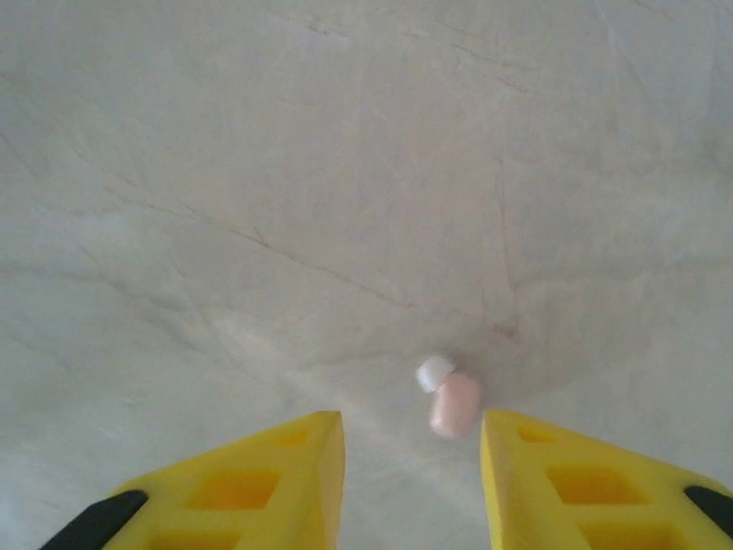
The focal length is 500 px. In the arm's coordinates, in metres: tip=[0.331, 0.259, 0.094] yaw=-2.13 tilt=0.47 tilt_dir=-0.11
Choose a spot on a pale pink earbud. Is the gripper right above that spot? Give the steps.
Pale pink earbud: at (456, 408)
Where the gripper would land: (462, 340)
Error right in the picture: about -0.003 m
Error up in the picture: about -0.024 m
Picture right, in the arm's axes = (cos(yaw), sin(yaw)) = (cos(-2.13), sin(-2.13)) = (-0.531, -0.848)
Picture up, in the arm's axes = (-sin(yaw), cos(yaw)) = (0.848, -0.531)
Move = error right * picture right + error up * picture up = -0.003 * (-0.531, -0.848) + (-0.024) * (0.848, -0.531) = (-0.019, 0.015) m
New position = tip + move = (0.331, 0.259) + (-0.019, 0.015) = (0.312, 0.274) m
Distance to move = sqrt((-0.019)^2 + 0.015^2) = 0.024 m
Lined up (within 0.02 m)? 0.024 >= 0.02, so no
